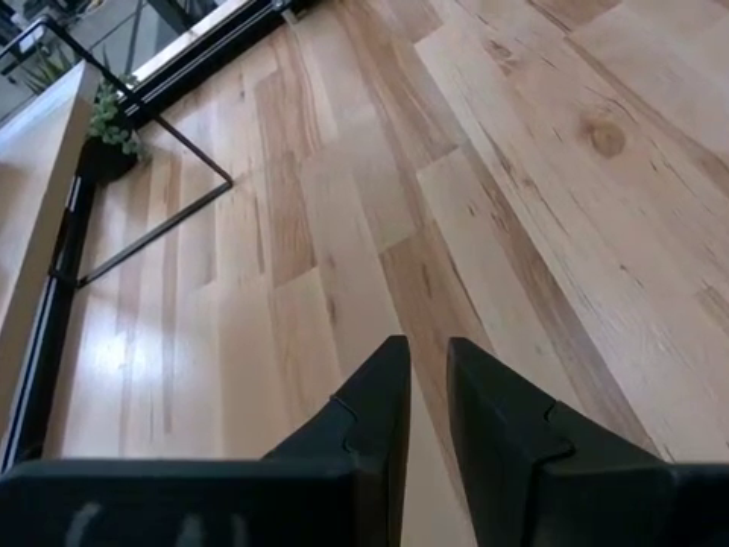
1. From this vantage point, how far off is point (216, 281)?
Roughly 40.2 centimeters from the viewpoint.
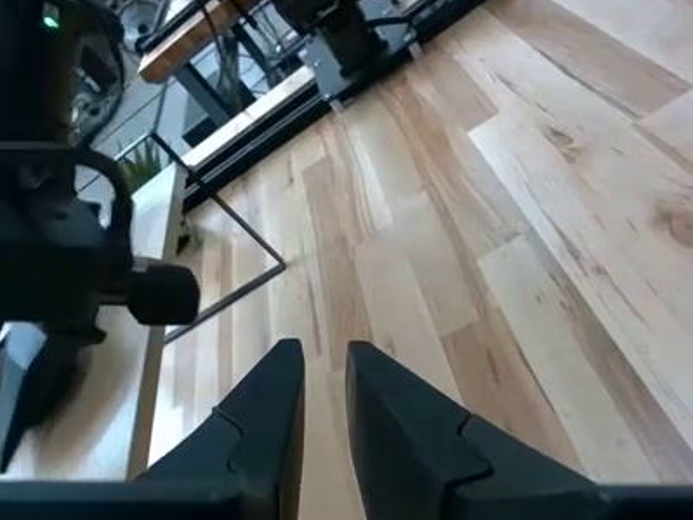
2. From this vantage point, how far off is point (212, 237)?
Roughly 67.5 centimeters from the viewpoint.
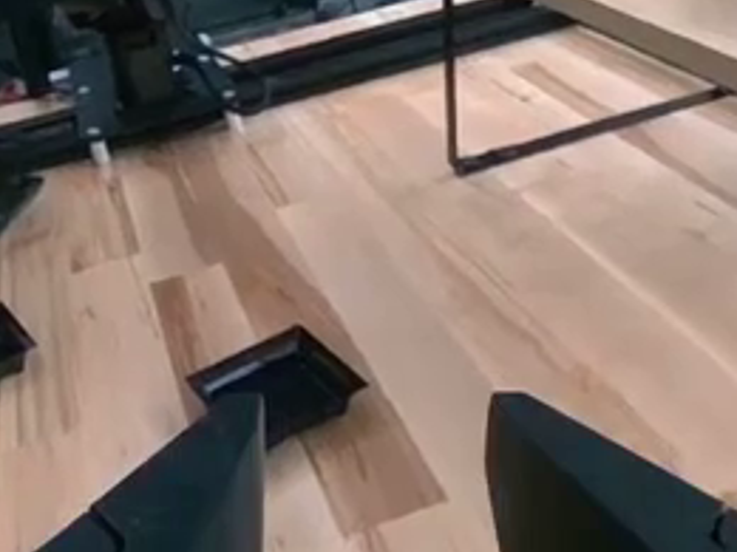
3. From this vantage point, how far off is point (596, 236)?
Roughly 50.1 centimeters from the viewpoint.
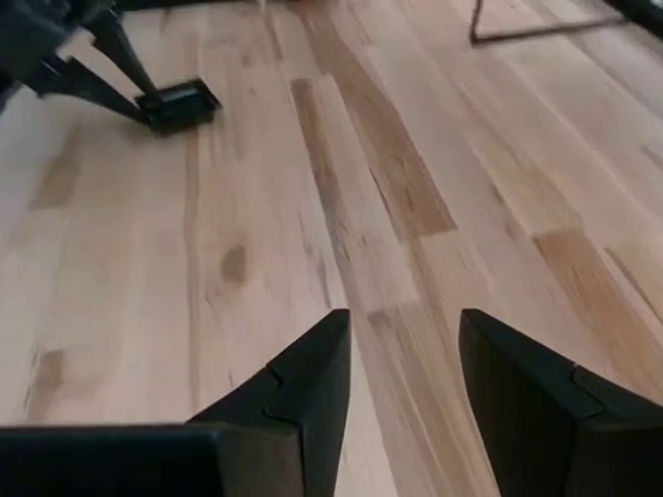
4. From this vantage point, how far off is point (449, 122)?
Roughly 38.6 centimeters from the viewpoint.
